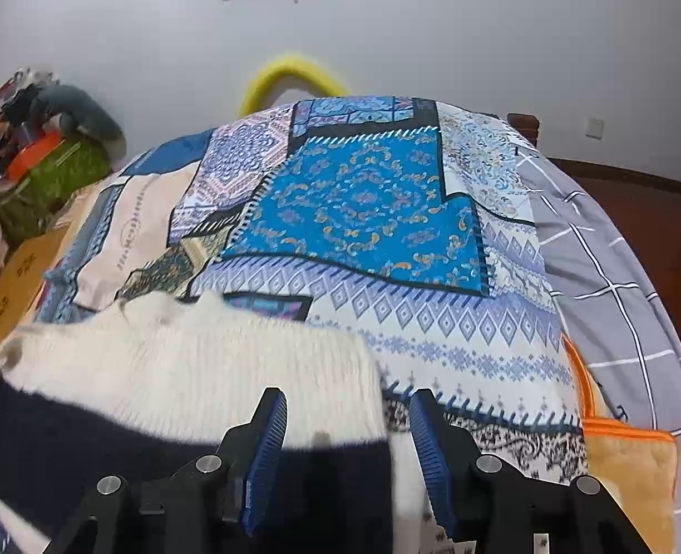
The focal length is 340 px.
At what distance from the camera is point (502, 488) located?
6.0 cm

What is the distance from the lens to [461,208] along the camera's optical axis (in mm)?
328

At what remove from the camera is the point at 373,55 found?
3.530 feet

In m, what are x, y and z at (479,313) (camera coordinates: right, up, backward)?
(0.115, -0.028, -0.267)

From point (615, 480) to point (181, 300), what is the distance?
15.44 inches

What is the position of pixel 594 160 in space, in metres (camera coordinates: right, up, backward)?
(1.170, 0.584, -1.217)

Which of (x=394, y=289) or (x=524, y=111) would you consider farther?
(x=524, y=111)

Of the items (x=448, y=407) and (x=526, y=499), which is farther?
(x=448, y=407)

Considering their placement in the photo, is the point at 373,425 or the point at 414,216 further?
the point at 414,216

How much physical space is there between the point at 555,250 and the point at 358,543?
0.339 meters

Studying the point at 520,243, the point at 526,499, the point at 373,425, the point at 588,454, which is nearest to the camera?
the point at 526,499

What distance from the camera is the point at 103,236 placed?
505mm

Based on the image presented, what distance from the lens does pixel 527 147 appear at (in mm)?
439

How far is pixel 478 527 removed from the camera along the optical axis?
0.185 ft

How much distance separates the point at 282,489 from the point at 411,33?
1.334 m

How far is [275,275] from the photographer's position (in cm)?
28.0

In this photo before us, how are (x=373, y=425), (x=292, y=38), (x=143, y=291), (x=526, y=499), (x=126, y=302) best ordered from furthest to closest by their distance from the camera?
1. (x=292, y=38)
2. (x=143, y=291)
3. (x=126, y=302)
4. (x=373, y=425)
5. (x=526, y=499)

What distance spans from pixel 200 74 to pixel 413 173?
1.220 m

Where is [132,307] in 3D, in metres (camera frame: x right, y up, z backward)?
(-0.187, -0.023, -0.268)

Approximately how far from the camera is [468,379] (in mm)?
223

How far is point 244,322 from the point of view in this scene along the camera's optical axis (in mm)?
195

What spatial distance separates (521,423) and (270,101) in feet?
4.503

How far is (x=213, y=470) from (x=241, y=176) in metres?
0.479
